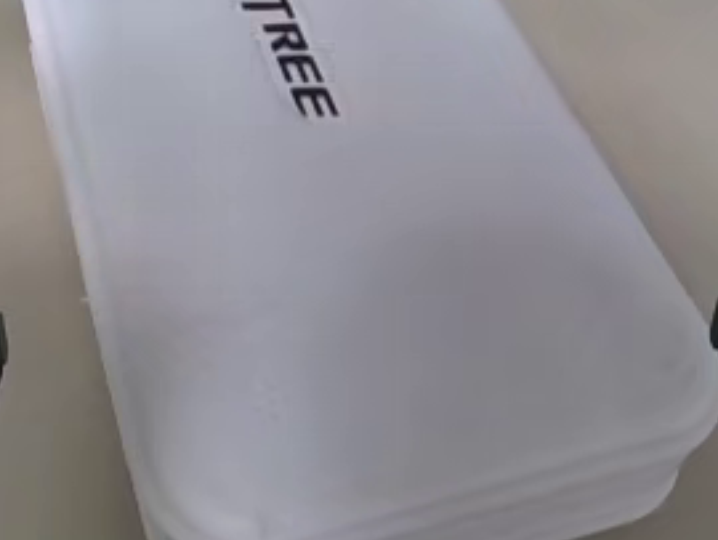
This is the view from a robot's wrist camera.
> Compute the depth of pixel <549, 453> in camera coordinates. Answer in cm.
12.6 cm
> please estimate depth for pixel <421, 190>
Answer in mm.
152 mm
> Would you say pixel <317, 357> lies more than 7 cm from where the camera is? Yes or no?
Yes
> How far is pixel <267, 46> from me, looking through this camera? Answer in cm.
17.1 cm
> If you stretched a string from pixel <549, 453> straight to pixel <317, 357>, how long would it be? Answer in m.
0.030 m
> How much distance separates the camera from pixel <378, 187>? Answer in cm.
15.2 cm
